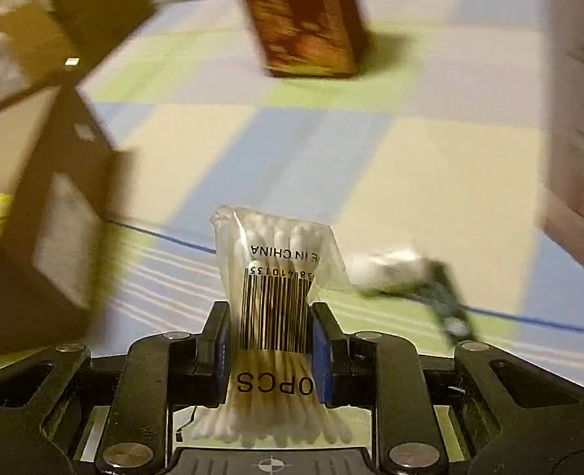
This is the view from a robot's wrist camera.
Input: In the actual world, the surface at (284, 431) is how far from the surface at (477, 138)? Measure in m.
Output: Approximately 0.324 metres
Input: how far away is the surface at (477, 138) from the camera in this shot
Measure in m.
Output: Approximately 0.372 metres
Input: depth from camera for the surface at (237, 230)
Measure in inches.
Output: Approximately 5.1 inches
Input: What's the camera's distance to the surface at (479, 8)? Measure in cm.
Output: Approximately 49.9 centimetres
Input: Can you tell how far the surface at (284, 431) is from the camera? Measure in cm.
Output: Approximately 11.8 centimetres
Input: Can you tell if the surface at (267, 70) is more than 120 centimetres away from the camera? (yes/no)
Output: No
